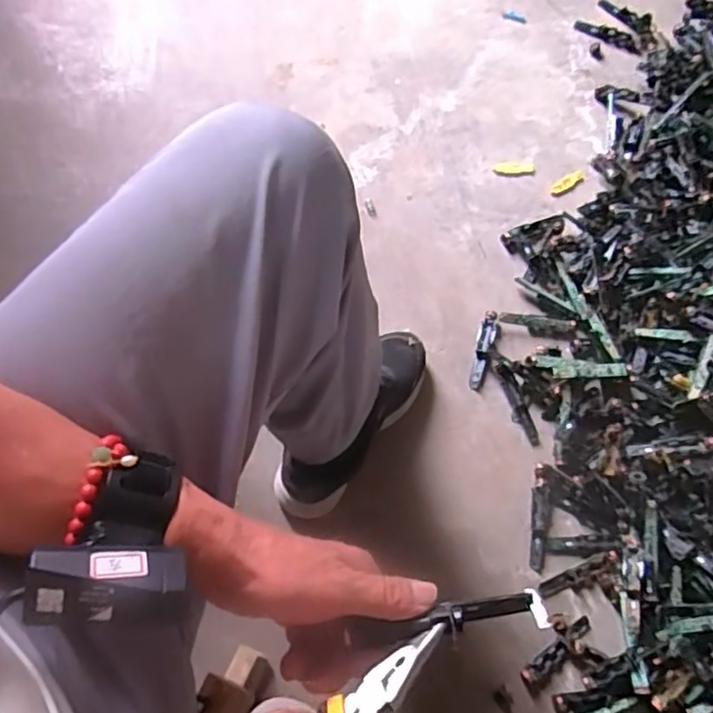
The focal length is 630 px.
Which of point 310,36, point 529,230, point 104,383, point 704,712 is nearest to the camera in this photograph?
point 104,383

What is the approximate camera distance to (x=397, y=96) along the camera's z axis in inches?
36.98

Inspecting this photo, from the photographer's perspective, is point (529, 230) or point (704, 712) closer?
point (704, 712)

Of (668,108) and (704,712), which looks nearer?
(704,712)

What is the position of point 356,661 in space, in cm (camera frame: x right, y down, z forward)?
(0.0, 16.7, 34.6)

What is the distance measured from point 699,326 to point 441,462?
36.1cm

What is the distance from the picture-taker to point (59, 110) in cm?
91.3

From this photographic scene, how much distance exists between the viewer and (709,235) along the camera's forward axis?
803mm

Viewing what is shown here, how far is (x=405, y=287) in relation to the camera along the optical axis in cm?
85.5

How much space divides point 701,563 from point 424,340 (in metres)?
0.413

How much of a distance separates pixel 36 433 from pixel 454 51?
88.7cm

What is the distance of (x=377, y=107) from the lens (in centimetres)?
92.7

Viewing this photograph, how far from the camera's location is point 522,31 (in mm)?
977

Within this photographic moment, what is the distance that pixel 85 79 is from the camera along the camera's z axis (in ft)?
3.041

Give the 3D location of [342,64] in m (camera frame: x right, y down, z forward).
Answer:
(-0.022, -0.441, 0.954)

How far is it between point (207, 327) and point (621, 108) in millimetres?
818

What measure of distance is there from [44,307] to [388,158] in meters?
0.649

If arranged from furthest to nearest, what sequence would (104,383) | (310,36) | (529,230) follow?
(310,36), (529,230), (104,383)

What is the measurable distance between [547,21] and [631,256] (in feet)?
1.351

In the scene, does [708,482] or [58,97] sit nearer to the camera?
[708,482]

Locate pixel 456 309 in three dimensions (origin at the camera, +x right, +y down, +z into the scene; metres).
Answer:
(0.134, -0.063, 0.850)

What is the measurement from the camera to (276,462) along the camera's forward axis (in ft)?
2.520

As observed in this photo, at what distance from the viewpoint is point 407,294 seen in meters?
0.851
